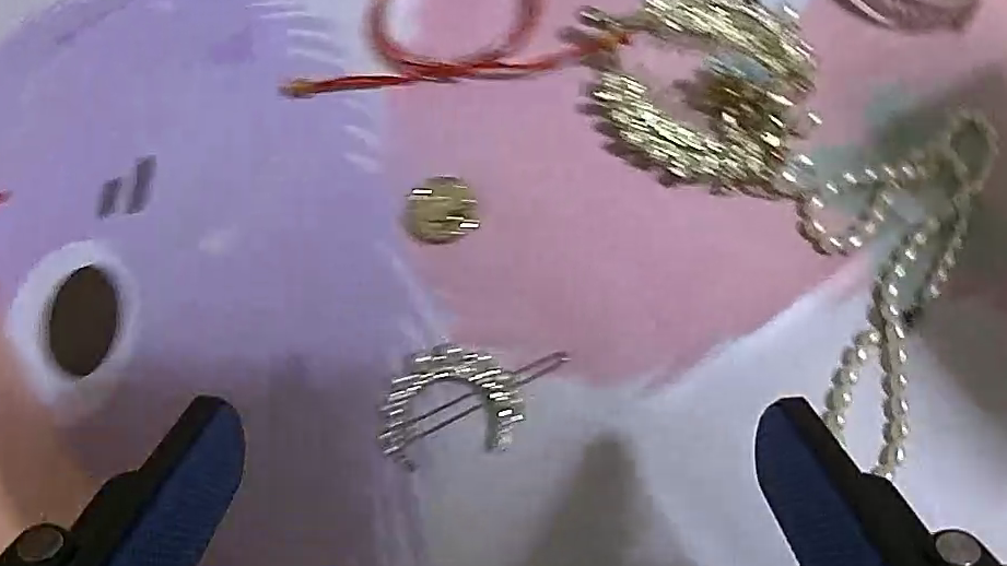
- With the photo rotated by one half turn, is the gold ornate brooch to the right or left of the silver comb-shaped hair clip?
- Left.
- Of the gold ornate brooch or the silver comb-shaped hair clip, which would a left-moving sweep hit last?
- The silver comb-shaped hair clip.
- A horizontal line sweeps down the photo from the top edge. Which of the gold ornate brooch or the silver comb-shaped hair clip does it touch first?
- The gold ornate brooch.
